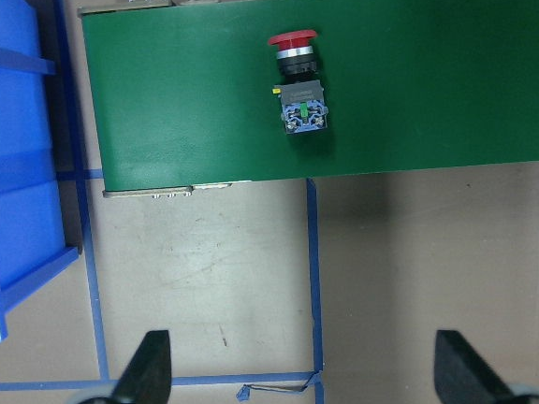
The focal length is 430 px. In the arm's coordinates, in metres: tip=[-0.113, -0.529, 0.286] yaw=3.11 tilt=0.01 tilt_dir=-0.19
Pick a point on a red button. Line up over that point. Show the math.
Red button: at (298, 82)
Spot straight below the gripper: (291, 206)
Error right in the picture ≈ 0.006 m
Error up in the picture ≈ 0.117 m
Picture right, in the arm's axes = (cos(yaw), sin(yaw)) = (cos(3.11), sin(3.11)) = (-1.000, 0.032)
Picture up, in the arm's axes = (-sin(yaw), cos(yaw)) = (-0.032, -1.000)
Move = error right × picture right + error up × picture up = 0.006 × (-1.000, 0.032) + 0.117 × (-0.032, -1.000) = (-0.010, -0.117) m
Goal = tip + move = (-0.113, -0.529) + (-0.010, -0.117) = (-0.123, -0.646) m
Distance to move = √((-0.010)² + (-0.117)²) = 0.117 m
Lined up before the move (within 0.02 m)? 0.117 ≥ 0.02, so no
